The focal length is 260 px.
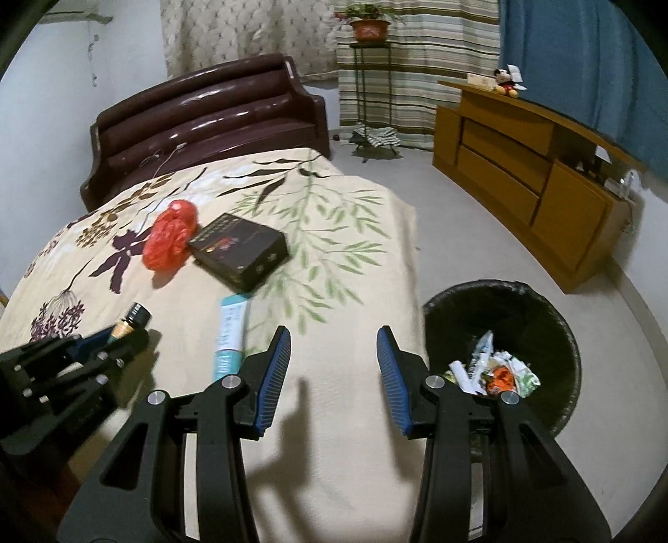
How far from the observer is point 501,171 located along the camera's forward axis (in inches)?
42.83

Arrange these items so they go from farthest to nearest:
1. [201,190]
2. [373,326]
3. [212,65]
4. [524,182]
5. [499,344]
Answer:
1. [212,65]
2. [524,182]
3. [201,190]
4. [499,344]
5. [373,326]

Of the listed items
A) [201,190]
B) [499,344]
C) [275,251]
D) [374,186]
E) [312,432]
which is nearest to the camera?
[312,432]

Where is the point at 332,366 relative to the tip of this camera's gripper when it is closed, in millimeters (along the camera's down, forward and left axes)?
(22, 18, 3)

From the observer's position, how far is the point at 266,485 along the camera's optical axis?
96mm

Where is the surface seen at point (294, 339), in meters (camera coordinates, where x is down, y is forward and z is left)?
(0.045, 0.163, 0.026)

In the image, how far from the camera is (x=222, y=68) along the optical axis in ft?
4.97

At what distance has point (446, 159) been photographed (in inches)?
61.55

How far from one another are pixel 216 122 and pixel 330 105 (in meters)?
1.08

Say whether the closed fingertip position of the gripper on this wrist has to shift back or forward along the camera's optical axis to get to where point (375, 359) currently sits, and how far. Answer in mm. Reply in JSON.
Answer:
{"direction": "forward", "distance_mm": 19}

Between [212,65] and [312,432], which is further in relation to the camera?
[212,65]

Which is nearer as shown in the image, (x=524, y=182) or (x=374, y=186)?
(x=374, y=186)

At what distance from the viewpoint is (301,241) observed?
236mm

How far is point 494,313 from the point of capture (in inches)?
12.98

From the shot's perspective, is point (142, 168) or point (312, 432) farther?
point (142, 168)

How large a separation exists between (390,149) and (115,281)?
2.27 meters

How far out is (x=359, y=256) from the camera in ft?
0.69

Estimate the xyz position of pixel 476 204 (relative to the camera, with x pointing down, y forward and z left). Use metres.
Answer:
(-0.397, 1.370, -0.864)

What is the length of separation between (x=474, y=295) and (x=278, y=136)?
169.0cm

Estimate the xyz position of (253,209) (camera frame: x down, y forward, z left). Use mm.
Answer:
(-72, 288, 96)

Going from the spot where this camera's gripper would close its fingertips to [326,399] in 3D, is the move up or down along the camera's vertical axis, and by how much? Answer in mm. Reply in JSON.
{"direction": "down", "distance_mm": 37}

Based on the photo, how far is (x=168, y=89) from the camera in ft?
4.54

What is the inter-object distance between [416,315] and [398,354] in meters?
0.09

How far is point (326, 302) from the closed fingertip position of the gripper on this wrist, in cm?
5.5

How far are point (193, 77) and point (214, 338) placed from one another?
2340 millimetres

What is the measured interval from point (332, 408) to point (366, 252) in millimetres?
128

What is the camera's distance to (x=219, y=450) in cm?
4.7
